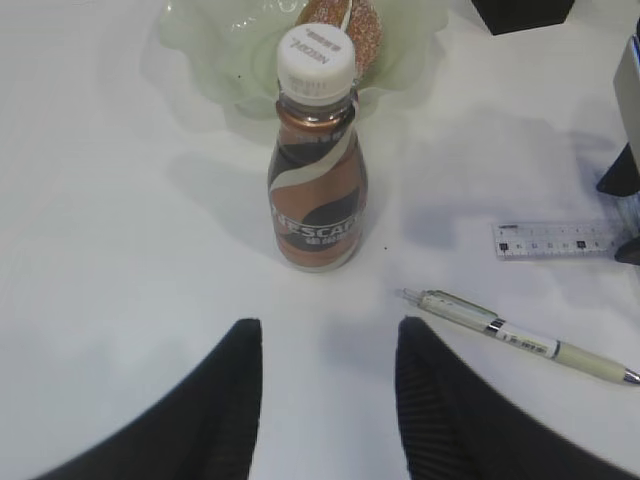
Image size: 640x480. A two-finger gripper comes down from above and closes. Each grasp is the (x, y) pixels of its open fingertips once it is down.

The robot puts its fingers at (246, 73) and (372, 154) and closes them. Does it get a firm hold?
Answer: Yes

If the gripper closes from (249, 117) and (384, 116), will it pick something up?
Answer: Yes

